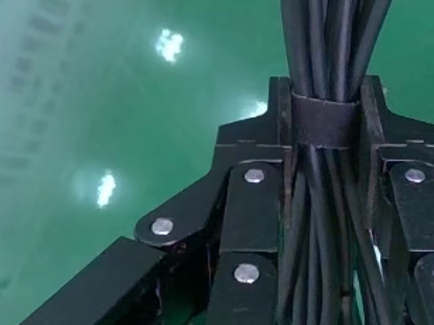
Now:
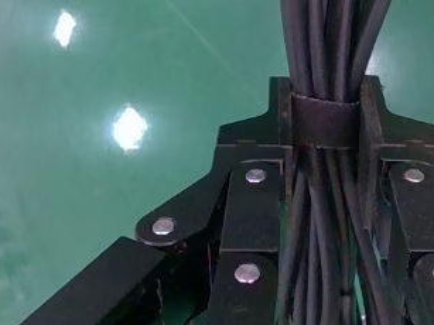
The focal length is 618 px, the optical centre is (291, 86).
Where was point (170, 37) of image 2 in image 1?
hidden
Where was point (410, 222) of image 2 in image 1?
on the gripper
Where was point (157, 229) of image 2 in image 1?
on the gripper
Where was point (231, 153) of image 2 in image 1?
on the gripper
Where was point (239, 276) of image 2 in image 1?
on the gripper
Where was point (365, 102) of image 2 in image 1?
on the gripper
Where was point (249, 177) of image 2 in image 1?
on the gripper
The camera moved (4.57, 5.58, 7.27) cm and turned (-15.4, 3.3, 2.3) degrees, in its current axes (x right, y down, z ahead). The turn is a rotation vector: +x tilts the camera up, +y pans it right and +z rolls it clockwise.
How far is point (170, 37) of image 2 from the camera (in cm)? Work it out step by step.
Match in image 1: hidden, so can't triangulate
Depth ≈ 76.0 cm
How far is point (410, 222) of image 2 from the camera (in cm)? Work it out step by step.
Match in image 1: it moves with the camera, so can't triangulate
Depth ≈ 10.7 cm
